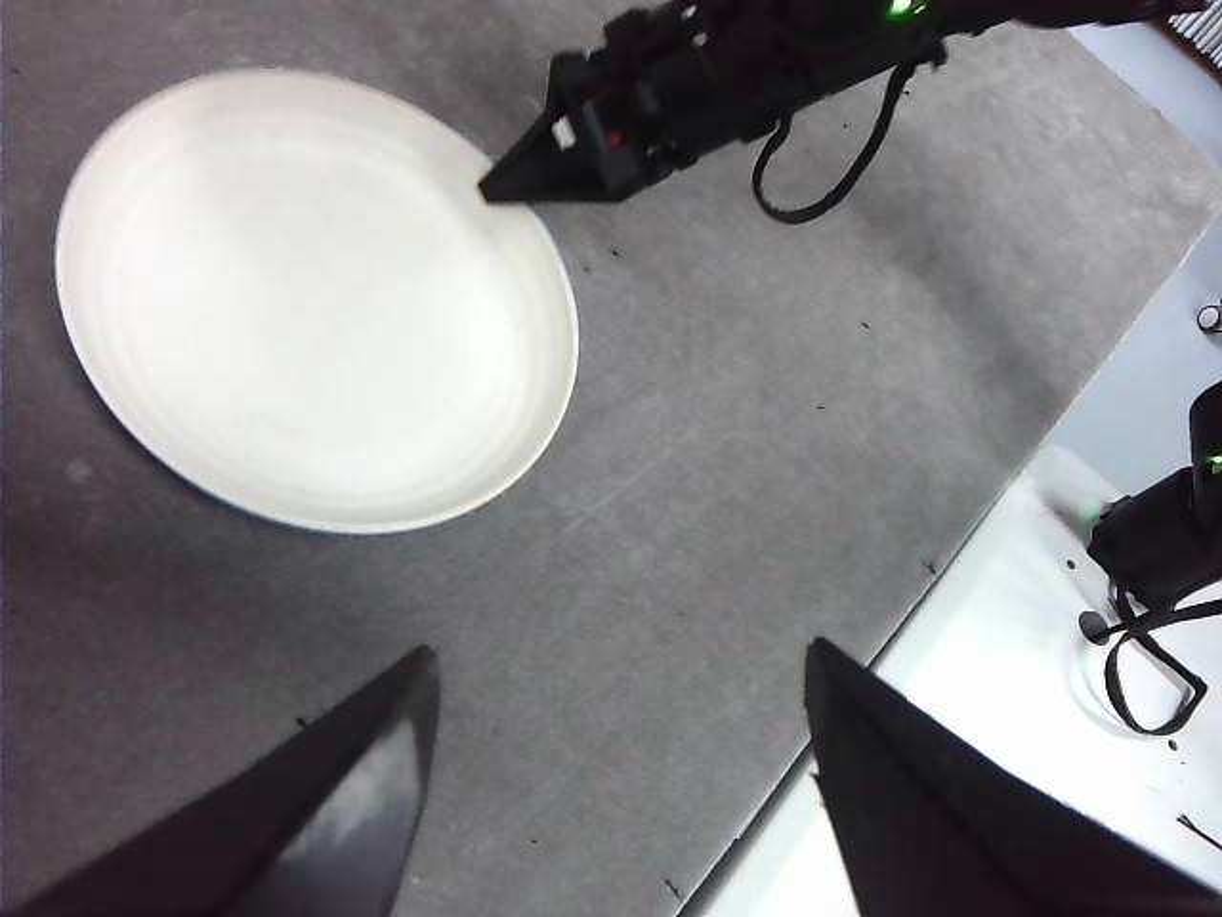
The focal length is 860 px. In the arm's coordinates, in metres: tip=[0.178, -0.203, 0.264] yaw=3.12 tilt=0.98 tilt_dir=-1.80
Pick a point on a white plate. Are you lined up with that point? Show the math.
White plate: pixel (306, 306)
Where the gripper would land if it went straight down: (439, 901)
Offset right in the picture ≈ -0.090 m
Offset up in the picture ≈ 0.235 m
Picture right, in the arm's axes = (cos(yaw), sin(yaw)) = (cos(3.12), sin(3.12)) = (-1.000, 0.022)
Picture up, in the arm's axes = (-sin(yaw), cos(yaw)) = (-0.022, -1.000)
Move = offset right * picture right + offset up * picture up = -0.090 * (-1.000, 0.022) + 0.235 * (-0.022, -1.000) = (0.085, -0.237) m
New position = tip + move = (0.178, -0.203) + (0.085, -0.237) = (0.263, -0.440) m
Distance to move = sqrt(0.085^2 + (-0.237)^2) = 0.252 m
Lined up (within 0.02 m)? 0.252 >= 0.02, so no
